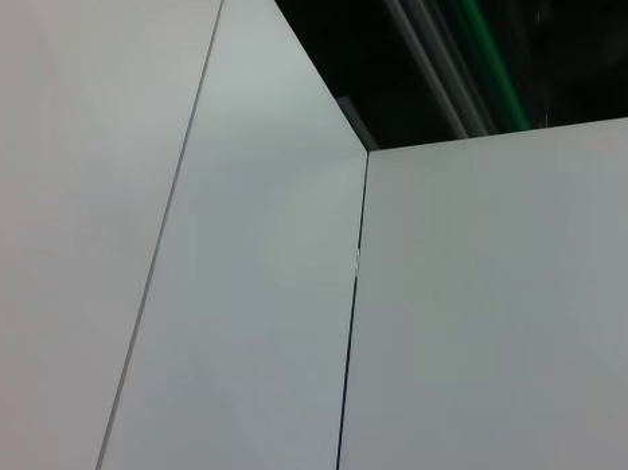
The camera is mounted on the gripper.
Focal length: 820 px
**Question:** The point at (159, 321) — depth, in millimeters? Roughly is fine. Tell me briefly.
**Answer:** Around 674 mm.

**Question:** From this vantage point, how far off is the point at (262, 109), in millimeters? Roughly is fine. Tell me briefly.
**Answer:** Approximately 930 mm.

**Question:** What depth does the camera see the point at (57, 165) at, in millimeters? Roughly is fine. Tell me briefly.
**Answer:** The camera is 577 mm from the point at (57, 165).

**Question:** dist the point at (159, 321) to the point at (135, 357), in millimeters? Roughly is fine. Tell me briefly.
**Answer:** About 45 mm apart.

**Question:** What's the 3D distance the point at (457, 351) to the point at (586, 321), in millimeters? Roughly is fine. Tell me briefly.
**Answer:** It comes to 160 mm.

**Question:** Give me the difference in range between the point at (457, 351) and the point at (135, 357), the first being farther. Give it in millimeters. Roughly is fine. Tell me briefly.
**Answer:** 400 mm, approximately.

